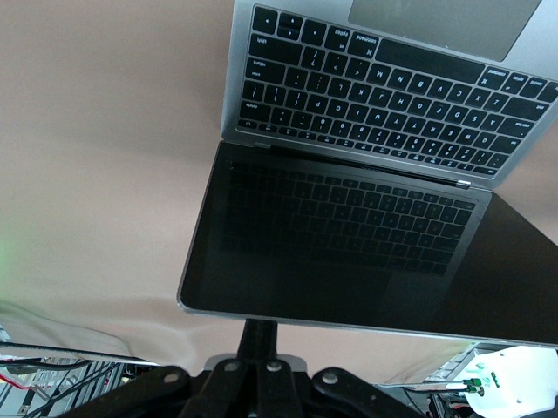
shallower of the point at [425, 279] and the point at [418, 116] = point at [425, 279]
farther one between the screen seen at [350, 245] and the point at [453, 97] = point at [453, 97]
distance the screen seen at [350, 245] to the point at [453, 97] (centimetres) = 17.7
the point at [12, 197] depth estimate (centimetres) = 36.8
